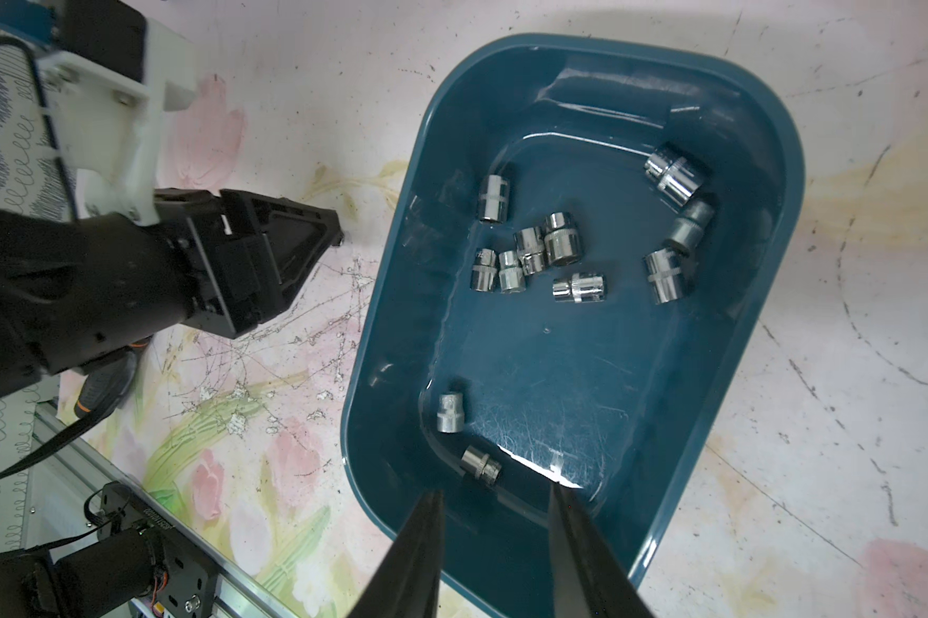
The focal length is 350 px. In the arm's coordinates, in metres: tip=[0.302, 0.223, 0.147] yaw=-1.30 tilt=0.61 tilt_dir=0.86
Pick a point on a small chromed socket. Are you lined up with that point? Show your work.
Small chromed socket: at (484, 270)
Going straight down, the gripper lands at: (570, 405)
Error right in the picture ~ -0.051 m
Error up in the picture ~ 0.078 m
Picture right, in the arm's axes = (cos(yaw), sin(yaw)) = (cos(-1.30), sin(-1.30)) = (0.267, -0.964)
Picture up, in the arm's axes = (-sin(yaw), cos(yaw)) = (0.964, 0.267)
Move = error right * picture right + error up * picture up = -0.051 * (0.267, -0.964) + 0.078 * (0.964, 0.267) = (0.062, 0.070) m
Goal = tip + move = (0.302, 0.223) + (0.062, 0.070) = (0.364, 0.293) m
Distance to move = sqrt(0.062**2 + 0.070**2) = 0.094 m
Lined up (within 0.02 m)? 0.094 >= 0.02, so no
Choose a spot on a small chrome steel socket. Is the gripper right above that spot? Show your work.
Small chrome steel socket: at (562, 240)
Going straight down, the gripper lands at: (570, 405)
Error right in the picture ~ -0.003 m
Error up in the picture ~ 0.091 m
Picture right, in the arm's axes = (cos(yaw), sin(yaw)) = (cos(-1.30), sin(-1.30)) = (0.267, -0.964)
Picture up, in the arm's axes = (-sin(yaw), cos(yaw)) = (0.964, 0.267)
Move = error right * picture right + error up * picture up = -0.003 * (0.267, -0.964) + 0.091 * (0.964, 0.267) = (0.087, 0.027) m
Goal = tip + move = (0.302, 0.223) + (0.087, 0.027) = (0.389, 0.250) m
Distance to move = sqrt(0.087**2 + 0.027**2) = 0.091 m
Lined up (within 0.02 m)? 0.091 >= 0.02, so no
